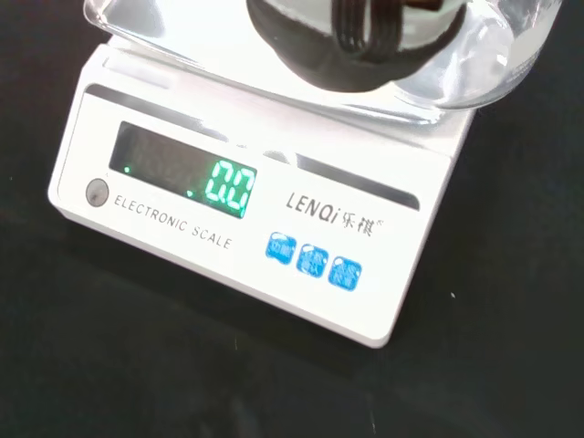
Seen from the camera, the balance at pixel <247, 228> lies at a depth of 26 cm.
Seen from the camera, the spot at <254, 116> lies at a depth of 26 cm.
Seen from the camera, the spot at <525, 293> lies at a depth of 28 cm.
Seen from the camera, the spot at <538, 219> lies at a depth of 29 cm.
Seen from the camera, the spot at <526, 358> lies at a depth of 26 cm.
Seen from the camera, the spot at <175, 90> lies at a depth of 27 cm.
